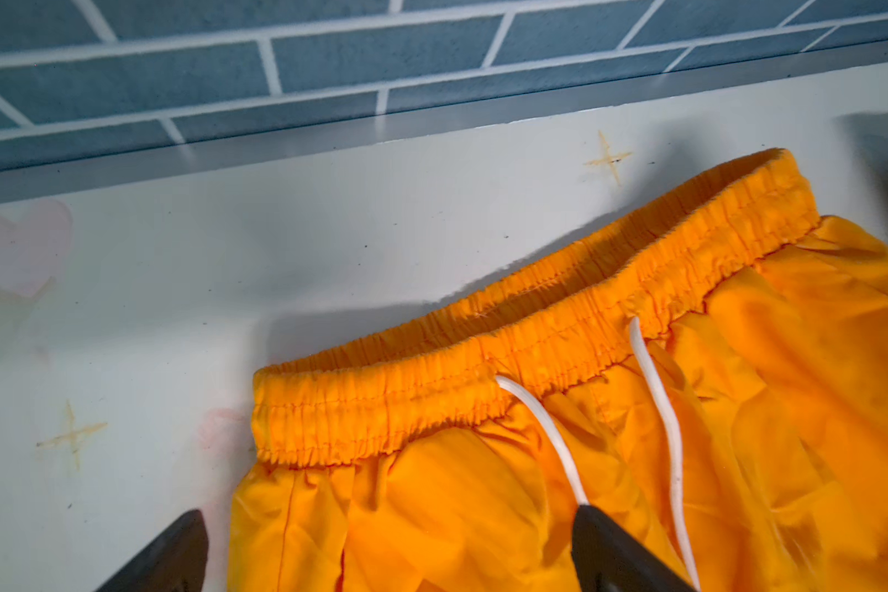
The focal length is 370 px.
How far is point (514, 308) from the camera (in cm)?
20.4
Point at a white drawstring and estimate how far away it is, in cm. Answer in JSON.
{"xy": [639, 349], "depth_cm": 18.2}
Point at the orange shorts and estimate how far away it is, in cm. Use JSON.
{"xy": [403, 501], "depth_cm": 17.2}
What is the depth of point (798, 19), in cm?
25.2
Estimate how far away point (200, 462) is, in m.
0.183
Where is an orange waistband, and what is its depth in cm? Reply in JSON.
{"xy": [344, 404], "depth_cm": 16.9}
